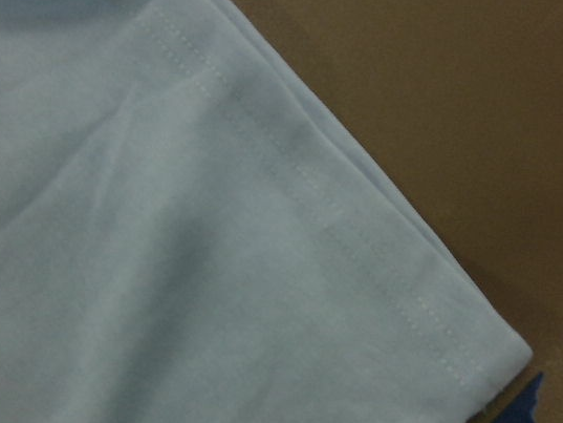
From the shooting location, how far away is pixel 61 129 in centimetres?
14.5

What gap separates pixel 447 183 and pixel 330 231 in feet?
0.13

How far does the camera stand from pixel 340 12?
15.3 centimetres

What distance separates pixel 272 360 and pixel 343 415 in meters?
0.03

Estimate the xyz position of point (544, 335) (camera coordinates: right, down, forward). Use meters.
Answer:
(0.079, 0.037, 0.147)

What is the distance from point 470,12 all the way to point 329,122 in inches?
2.28

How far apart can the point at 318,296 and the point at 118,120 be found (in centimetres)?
8.0

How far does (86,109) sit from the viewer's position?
0.480ft

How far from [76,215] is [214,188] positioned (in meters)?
0.04

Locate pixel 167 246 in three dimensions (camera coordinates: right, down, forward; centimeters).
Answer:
(-3.4, 1.0, 14.4)

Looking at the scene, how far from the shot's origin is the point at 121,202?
0.14m

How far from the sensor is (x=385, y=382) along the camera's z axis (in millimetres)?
142

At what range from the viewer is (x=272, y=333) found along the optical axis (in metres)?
0.14

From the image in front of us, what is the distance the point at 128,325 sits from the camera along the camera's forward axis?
14.1 cm

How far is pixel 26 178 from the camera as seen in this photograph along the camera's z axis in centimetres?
14.3

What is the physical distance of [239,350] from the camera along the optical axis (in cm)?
14.2

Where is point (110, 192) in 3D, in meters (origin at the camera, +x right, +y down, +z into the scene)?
(-0.051, -0.006, 0.144)

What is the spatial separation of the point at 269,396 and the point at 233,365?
0.045ft
